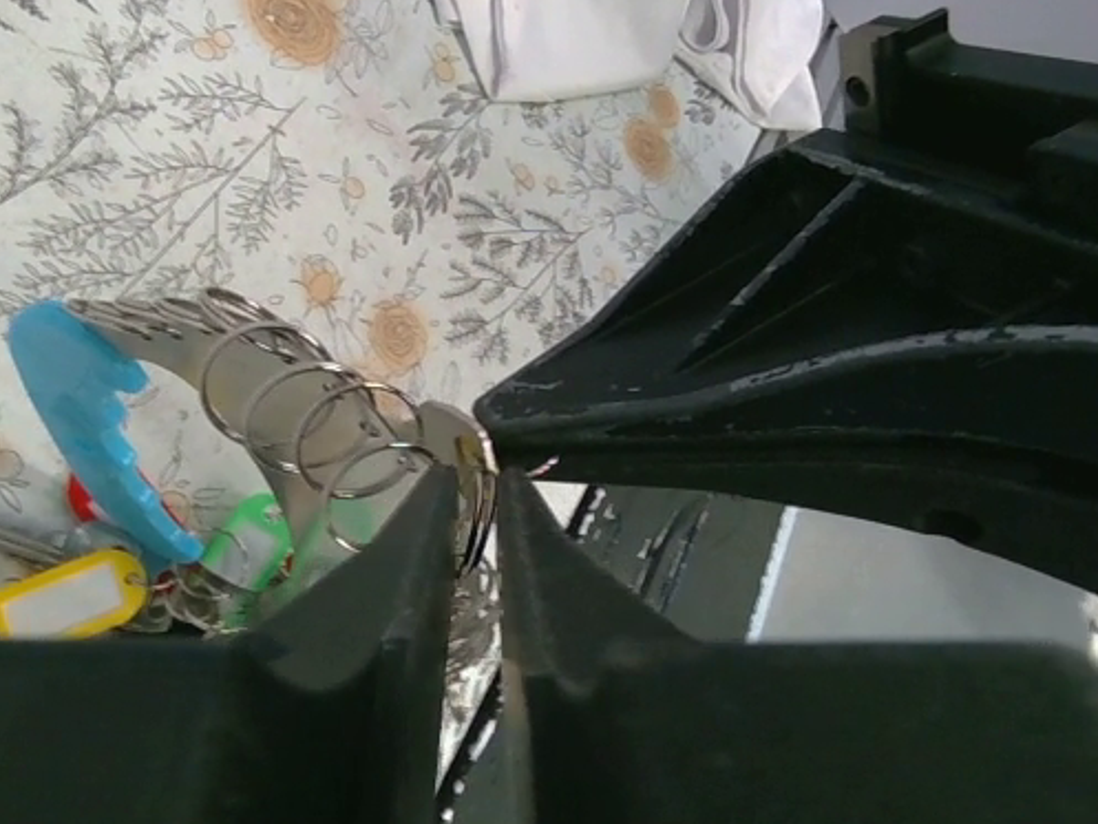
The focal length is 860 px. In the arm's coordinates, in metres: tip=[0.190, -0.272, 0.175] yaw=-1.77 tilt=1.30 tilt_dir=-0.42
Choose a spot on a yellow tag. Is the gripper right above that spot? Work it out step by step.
Yellow tag: at (91, 595)
Where the gripper would land: (176, 560)
Error right in the image ≈ -0.021 m
Error up in the image ≈ -0.011 m
Image right, in the arm's axes = (cos(yaw), sin(yaw)) = (cos(-1.77), sin(-1.77)) = (-0.198, -0.980)
Image up, in the arm's axes = (-sin(yaw), cos(yaw)) = (0.980, -0.198)
Move = error right × image right + error up × image up = -0.021 × (-0.198, -0.980) + (-0.011) × (0.980, -0.198) = (-0.007, 0.023) m
Target = tip + move = (0.190, -0.272) + (-0.007, 0.023) = (0.183, -0.249) m
Length of the move = √((-0.007)² + 0.023²) = 0.024 m
Lined up (within 0.02 m)? 0.024 ≥ 0.02, so no
